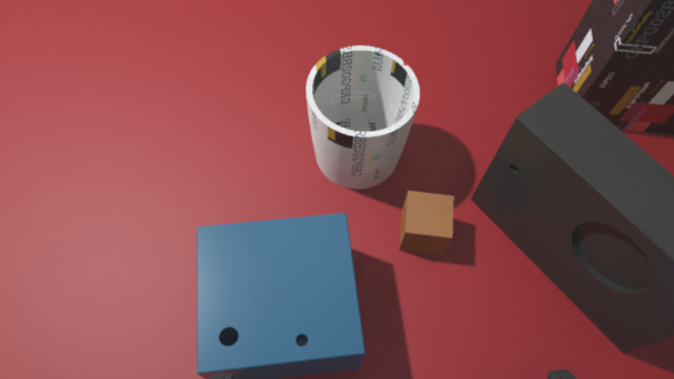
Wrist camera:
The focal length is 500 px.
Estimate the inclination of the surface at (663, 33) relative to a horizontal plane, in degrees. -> 90 degrees
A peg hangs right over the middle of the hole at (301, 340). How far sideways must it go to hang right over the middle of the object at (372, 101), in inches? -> 6in
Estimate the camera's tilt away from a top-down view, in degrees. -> 29 degrees
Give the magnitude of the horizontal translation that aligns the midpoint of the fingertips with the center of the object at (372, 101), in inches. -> 7in
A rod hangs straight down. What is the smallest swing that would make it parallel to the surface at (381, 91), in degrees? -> 3 degrees
